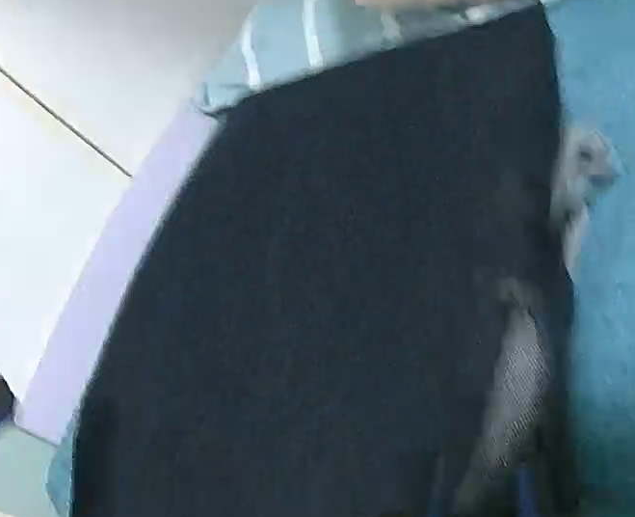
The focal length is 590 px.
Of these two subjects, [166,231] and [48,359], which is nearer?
[166,231]

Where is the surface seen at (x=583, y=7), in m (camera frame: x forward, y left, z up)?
(0.406, -0.195, 0.205)

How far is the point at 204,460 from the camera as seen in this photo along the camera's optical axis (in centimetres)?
25.5

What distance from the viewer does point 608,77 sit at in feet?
1.13

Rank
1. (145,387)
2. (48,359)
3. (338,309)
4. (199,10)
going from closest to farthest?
(338,309) < (145,387) < (48,359) < (199,10)

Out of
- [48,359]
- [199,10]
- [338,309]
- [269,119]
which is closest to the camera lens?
[338,309]

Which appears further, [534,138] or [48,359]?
[48,359]

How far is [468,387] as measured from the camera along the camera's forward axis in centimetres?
19.7

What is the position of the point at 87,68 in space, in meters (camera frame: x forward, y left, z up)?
(0.698, 0.305, 0.242)

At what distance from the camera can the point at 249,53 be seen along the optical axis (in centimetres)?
71.9

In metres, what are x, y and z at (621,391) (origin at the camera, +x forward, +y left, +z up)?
(0.230, -0.131, -0.057)

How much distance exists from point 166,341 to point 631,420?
23.4 cm

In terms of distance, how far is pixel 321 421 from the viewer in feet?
0.75

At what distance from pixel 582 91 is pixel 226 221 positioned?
0.786ft

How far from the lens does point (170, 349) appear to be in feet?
1.00

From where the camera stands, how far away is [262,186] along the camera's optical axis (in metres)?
0.32

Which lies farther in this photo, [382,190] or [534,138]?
[382,190]

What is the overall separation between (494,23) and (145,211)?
55.9 cm

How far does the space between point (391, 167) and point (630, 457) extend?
167 mm

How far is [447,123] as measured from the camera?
0.26 meters

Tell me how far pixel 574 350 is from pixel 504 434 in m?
0.10

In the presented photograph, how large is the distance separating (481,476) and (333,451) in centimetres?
6.2

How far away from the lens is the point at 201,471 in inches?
9.95
